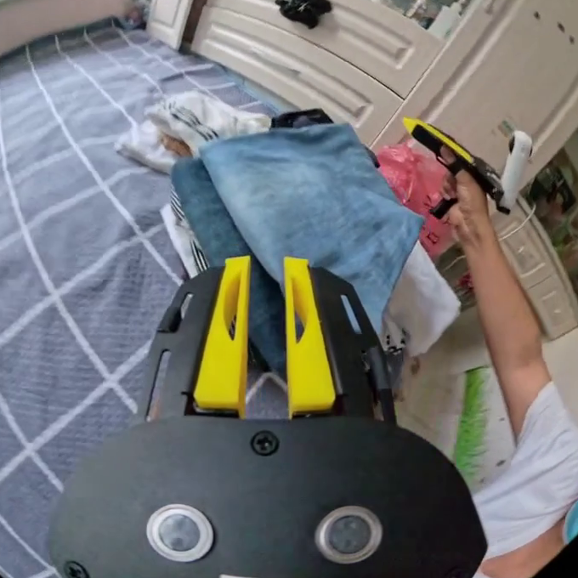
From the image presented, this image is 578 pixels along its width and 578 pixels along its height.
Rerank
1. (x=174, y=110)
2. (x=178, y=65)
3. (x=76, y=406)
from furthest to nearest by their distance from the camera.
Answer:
(x=178, y=65) → (x=174, y=110) → (x=76, y=406)

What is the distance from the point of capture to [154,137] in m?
0.410

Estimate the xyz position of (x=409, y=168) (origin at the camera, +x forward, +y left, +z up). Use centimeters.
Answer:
(52.5, -31.7, 29.8)

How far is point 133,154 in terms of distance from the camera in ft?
1.261

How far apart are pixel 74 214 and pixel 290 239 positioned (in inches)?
14.93

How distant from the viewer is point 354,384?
0.071 meters

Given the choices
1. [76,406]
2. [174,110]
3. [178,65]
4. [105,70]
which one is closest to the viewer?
[76,406]

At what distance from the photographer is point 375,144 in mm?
657

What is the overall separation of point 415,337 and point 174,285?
422 mm

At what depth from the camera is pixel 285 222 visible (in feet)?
0.821

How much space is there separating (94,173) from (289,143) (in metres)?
0.385

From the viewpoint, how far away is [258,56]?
0.610 m

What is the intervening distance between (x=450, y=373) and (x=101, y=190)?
6.239 ft

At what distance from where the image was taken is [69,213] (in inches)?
11.38

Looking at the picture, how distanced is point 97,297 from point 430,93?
90.9cm

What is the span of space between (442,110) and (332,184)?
1.817 feet

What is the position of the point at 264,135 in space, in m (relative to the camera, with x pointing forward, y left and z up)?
(0.297, 0.032, 0.219)

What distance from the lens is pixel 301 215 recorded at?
0.867 feet

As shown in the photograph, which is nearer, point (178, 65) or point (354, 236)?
point (354, 236)

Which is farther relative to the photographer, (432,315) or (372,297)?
(432,315)

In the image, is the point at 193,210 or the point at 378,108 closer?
the point at 193,210

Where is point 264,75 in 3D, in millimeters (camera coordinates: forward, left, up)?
(657, 76, 783)

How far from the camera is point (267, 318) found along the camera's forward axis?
0.720ft
